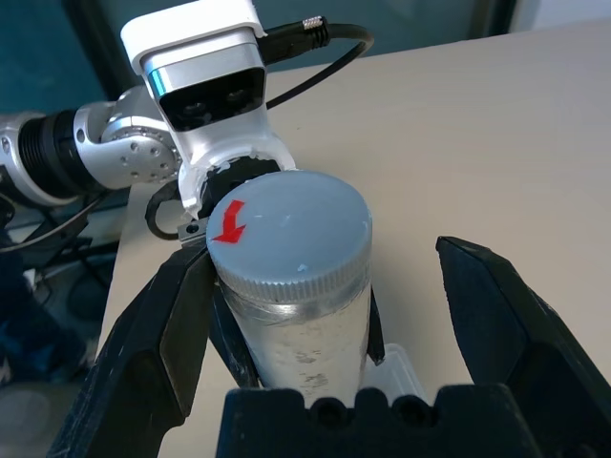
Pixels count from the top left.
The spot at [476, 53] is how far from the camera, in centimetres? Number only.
69.3
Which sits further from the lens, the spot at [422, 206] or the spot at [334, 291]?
spot at [422, 206]
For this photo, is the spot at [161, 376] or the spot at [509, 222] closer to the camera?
spot at [161, 376]
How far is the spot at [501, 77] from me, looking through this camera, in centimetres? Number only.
61.2
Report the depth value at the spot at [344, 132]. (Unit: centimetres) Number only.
54.3
